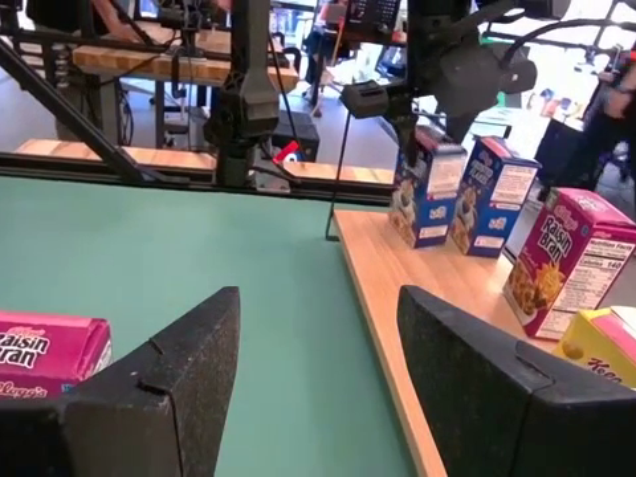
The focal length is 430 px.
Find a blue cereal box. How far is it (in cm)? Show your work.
Position in the image: (428, 179)
Opposite edges: (412, 245), (438, 133)
Apparent span = sqrt((438 - 412)**2 + (245 - 133)**2) = 115 px
True span ~ 12.6 cm
Distance from the camera = focal length * true span / apparent span = 430 * 12.6 / 115 = 47.1 cm
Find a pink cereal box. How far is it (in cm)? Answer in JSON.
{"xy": [16, 355], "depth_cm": 21.0}
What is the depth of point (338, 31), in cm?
335.3
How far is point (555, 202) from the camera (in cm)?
38.1
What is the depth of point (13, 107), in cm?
259.2
